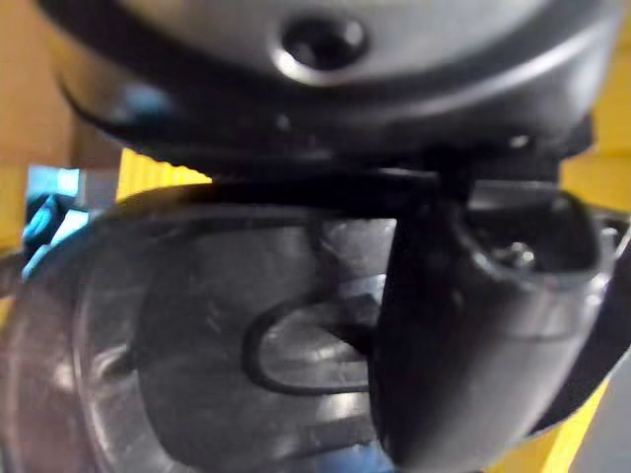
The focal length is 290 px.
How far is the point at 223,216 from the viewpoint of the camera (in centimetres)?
7.4

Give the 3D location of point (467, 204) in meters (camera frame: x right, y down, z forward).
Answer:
(0.025, -0.009, 0.054)

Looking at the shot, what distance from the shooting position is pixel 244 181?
7.1cm

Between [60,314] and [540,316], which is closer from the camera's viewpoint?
[540,316]

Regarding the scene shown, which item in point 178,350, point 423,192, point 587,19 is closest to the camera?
point 587,19

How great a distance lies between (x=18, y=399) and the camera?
0.064 m

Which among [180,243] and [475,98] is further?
[180,243]

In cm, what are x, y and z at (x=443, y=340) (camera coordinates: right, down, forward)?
(2.2, 1.7, 5.8)

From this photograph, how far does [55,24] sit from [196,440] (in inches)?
4.33

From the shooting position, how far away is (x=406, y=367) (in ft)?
0.225

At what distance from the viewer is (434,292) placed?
58 mm

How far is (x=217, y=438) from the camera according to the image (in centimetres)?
9.8

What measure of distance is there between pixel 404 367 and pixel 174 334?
64mm

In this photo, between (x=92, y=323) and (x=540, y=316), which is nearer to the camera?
(x=540, y=316)

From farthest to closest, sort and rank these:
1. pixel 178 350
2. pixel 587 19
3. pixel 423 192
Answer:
pixel 178 350 > pixel 423 192 > pixel 587 19

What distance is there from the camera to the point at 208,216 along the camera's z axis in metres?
0.073

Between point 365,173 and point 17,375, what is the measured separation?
89 mm

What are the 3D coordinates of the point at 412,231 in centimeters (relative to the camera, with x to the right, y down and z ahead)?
(1.8, -0.5, 6.4)

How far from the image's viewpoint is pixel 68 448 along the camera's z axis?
7.5 centimetres

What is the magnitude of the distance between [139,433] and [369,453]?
7.8cm

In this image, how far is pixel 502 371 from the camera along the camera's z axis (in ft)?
0.175

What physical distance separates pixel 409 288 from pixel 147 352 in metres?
0.076

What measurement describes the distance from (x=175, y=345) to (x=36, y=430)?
0.034 metres
